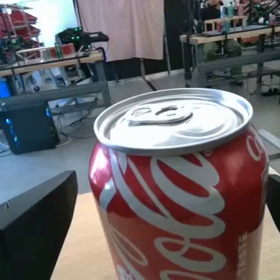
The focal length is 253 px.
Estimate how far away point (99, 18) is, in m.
3.953
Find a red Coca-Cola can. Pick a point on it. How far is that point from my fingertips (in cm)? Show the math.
Where the fingertips would meet: pixel (177, 182), depth ≈ 10.9 cm
Red Coca-Cola can: pixel (179, 194), depth ≈ 6.7 cm
Forward = object depth - fingertip depth = 6.7 - 10.9 = -4.2 cm
Right of the fingertips ≈ -0.3 cm
Down from the fingertips ≈ -0.4 cm
Straight-line distance = √(forward² + right² + down²) = √((-4.2)² + (-0.3)² + (-0.4)²) = 4.2 cm
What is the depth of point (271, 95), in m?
3.305
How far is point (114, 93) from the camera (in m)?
4.087
